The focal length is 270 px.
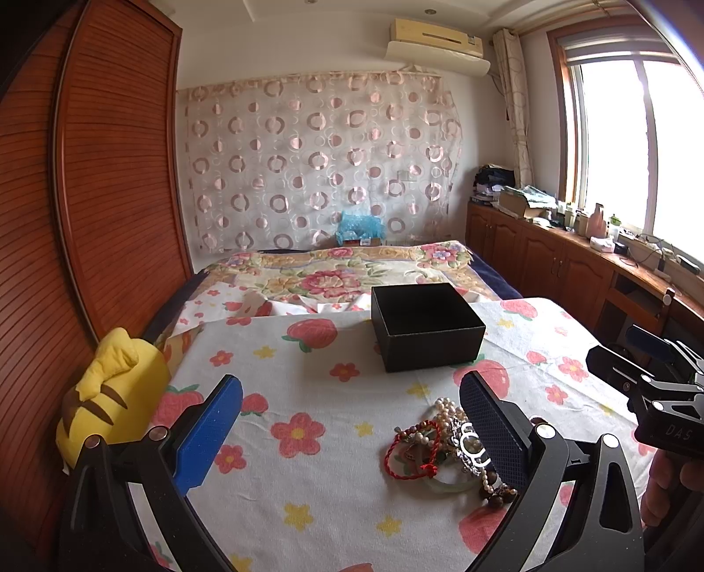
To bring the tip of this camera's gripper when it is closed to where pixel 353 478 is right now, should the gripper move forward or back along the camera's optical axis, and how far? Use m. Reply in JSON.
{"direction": "forward", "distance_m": 0.072}

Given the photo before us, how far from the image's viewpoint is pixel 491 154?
194.8 cm

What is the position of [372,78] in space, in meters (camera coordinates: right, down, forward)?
(0.161, -1.730, 1.603)

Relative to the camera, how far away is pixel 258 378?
0.319 metres

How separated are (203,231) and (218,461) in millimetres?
2240

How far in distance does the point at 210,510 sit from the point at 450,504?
0.689 feet

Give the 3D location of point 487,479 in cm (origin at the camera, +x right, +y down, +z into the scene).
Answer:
(11.9, 15.8, 17.6)

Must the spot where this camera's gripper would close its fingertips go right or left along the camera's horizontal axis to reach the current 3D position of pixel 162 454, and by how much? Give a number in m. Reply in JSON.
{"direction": "left", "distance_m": 0.053}

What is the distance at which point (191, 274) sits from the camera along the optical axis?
1.248m

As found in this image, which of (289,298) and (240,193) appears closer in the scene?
(289,298)

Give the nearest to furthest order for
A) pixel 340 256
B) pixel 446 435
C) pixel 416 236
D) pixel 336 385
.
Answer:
pixel 446 435, pixel 336 385, pixel 340 256, pixel 416 236

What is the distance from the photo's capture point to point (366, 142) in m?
1.867

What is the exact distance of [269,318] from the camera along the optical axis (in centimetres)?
44.2

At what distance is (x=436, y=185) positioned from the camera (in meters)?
1.995

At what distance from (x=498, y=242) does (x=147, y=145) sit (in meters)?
2.256

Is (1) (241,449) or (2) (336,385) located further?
(2) (336,385)

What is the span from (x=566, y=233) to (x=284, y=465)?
1.822 m

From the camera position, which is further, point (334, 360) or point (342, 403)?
point (334, 360)

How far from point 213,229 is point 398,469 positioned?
2292mm

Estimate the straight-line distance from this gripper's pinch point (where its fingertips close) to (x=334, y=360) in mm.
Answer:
224

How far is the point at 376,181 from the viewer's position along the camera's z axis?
203.9 cm

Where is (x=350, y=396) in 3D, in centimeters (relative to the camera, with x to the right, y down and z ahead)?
(-0.2, 11.0, 29.5)

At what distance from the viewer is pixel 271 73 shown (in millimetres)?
1497

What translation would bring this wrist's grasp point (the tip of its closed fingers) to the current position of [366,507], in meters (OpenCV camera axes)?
(0.013, 0.139, 0.047)

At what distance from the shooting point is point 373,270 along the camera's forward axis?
4.348ft

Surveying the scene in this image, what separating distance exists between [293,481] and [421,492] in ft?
0.375

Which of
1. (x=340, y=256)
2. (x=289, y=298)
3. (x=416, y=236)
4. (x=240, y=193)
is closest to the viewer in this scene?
(x=289, y=298)
